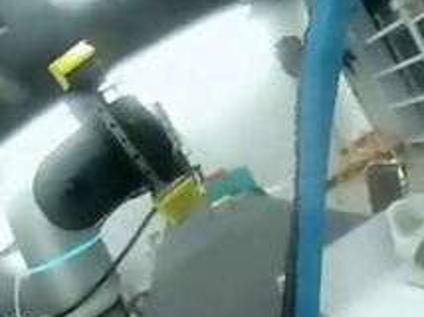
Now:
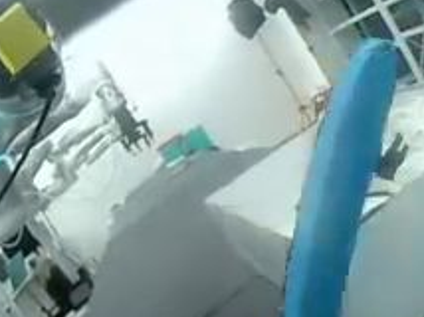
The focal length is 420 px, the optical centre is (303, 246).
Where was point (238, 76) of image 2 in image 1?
[283, 116]
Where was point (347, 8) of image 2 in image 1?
[393, 54]
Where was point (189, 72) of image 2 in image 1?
[234, 107]
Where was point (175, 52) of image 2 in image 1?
[221, 86]
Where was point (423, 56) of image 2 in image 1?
out of view
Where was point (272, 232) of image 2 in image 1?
out of view
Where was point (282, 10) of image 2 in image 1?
hidden
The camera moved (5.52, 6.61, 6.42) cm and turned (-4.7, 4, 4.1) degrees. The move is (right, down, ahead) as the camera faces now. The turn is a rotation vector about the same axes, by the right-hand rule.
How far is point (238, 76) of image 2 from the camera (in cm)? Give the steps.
In image 1: (283, 116)
Lens distortion: too large to triangulate
Depth by eye ~ 437.9 cm
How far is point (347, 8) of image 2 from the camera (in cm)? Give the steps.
In image 1: (393, 54)
Lens distortion: too large to triangulate
Depth by eye ~ 454.2 cm
